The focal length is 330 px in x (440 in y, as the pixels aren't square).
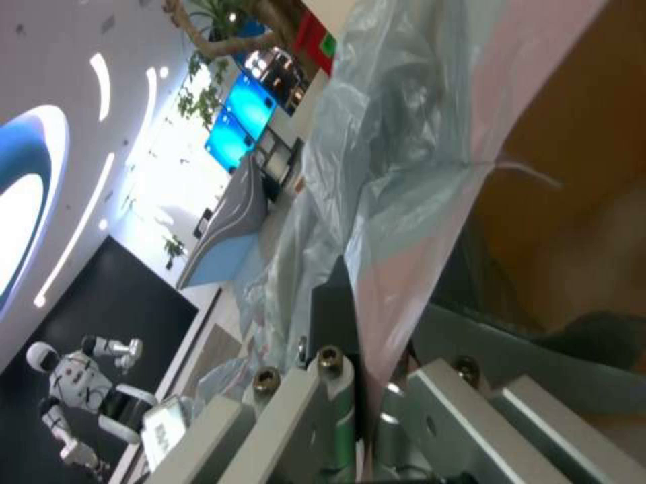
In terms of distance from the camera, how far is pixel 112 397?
254.9 cm

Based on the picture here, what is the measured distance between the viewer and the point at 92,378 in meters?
2.493
